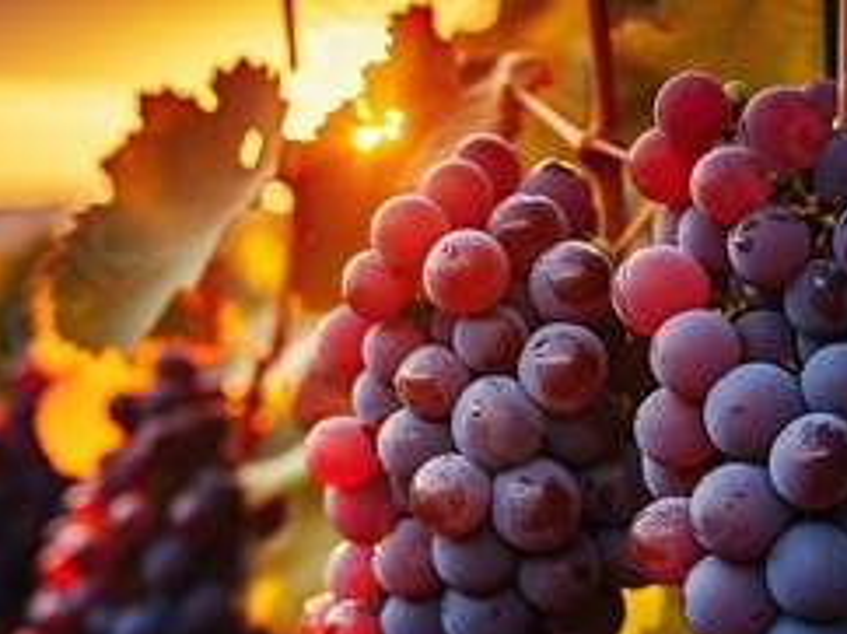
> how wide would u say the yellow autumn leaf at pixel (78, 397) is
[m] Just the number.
0.049
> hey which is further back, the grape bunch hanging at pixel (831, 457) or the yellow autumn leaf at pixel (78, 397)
yellow autumn leaf
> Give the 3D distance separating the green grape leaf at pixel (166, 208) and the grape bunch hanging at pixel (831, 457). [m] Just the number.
0.250
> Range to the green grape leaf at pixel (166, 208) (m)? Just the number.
0.684
